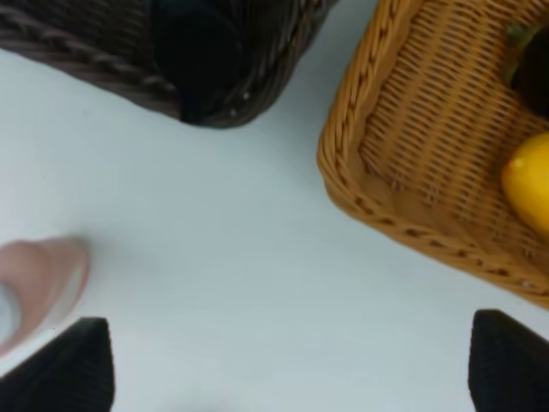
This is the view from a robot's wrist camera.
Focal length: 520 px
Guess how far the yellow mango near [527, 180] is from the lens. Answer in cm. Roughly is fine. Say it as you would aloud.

twenty-nine centimetres

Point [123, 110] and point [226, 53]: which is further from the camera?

point [123, 110]

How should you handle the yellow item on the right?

Grip it gently around its rounded sides and lift it straight up so you don't bruise it or bump the rim around it.

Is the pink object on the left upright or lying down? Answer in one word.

Lying

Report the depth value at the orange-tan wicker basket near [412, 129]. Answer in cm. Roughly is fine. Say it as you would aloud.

thirty-two centimetres

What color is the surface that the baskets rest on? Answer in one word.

White

